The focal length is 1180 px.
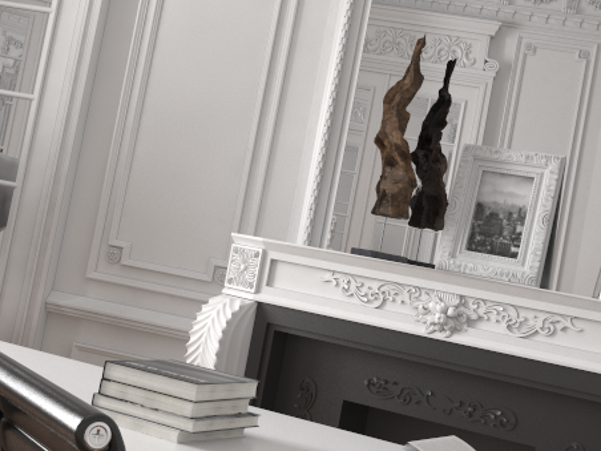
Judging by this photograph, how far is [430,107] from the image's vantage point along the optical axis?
398 cm

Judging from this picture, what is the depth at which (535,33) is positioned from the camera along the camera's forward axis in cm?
387

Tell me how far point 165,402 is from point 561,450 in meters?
1.75

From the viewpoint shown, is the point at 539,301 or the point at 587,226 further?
the point at 587,226

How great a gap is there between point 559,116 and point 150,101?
1.47 meters

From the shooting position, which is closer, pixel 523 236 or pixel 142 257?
pixel 523 236

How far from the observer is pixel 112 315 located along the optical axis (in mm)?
4218

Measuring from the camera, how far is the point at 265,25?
4252mm

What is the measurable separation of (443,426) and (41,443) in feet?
8.80

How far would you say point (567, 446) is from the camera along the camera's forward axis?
3.44 m

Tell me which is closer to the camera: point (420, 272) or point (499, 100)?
point (420, 272)

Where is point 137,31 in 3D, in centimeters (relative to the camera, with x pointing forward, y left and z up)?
(431, 61, 72)

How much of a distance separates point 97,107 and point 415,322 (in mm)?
1540

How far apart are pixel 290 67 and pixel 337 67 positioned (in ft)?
0.71

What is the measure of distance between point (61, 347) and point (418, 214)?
1.40 meters

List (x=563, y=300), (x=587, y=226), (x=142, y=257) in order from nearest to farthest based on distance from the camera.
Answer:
(x=563, y=300) → (x=587, y=226) → (x=142, y=257)

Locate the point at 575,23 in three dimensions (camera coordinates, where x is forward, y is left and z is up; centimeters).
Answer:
(382, -88, 65)

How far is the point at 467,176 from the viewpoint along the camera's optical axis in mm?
3873

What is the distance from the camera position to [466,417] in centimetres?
356

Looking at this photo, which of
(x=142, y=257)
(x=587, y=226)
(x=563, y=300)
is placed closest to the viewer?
(x=563, y=300)

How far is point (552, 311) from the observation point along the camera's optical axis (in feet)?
11.1

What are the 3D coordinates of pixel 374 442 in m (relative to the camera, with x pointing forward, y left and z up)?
(2.49, -0.15, -0.45)

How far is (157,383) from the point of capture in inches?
80.0
